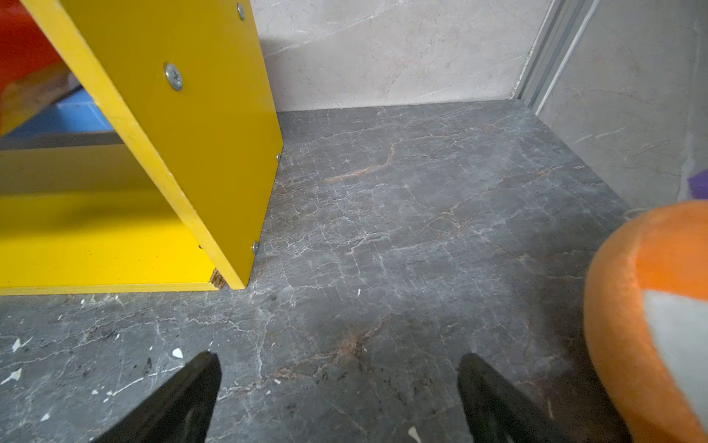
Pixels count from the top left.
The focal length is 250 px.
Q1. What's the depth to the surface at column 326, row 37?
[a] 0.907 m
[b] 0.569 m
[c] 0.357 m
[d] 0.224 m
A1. c

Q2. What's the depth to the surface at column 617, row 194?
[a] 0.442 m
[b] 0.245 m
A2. b

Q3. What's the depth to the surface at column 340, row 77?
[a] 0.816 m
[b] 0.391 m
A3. b

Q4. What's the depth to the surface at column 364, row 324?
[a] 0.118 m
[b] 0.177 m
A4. b

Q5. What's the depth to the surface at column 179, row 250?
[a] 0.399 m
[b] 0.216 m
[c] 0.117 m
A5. b

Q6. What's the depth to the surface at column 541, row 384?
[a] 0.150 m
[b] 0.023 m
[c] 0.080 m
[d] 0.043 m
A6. a

